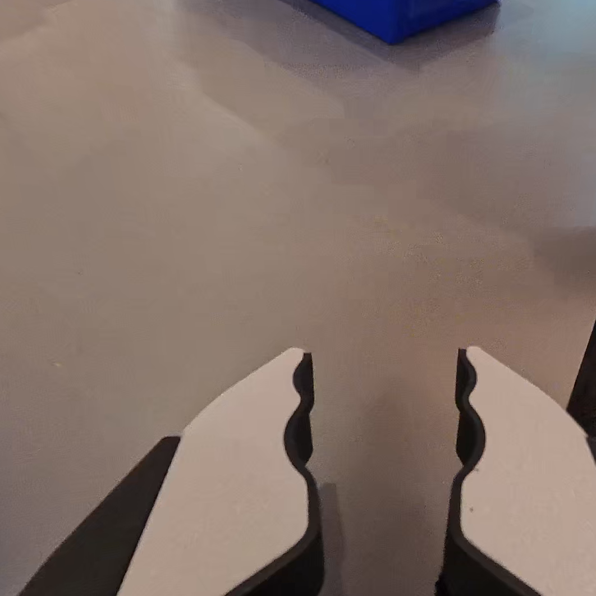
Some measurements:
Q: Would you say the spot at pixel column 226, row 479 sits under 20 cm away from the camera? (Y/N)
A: Y
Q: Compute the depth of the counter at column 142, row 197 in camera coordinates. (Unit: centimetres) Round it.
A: I'd estimate 28 cm.
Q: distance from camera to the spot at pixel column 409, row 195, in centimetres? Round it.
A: Roughly 29 cm from the viewpoint.
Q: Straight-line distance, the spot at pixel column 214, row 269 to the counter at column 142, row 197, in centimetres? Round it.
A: Close to 7 cm.
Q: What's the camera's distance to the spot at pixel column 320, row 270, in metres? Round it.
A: Depth: 0.24 m.
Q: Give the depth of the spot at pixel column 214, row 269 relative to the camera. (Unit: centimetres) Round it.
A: It's about 24 cm away.
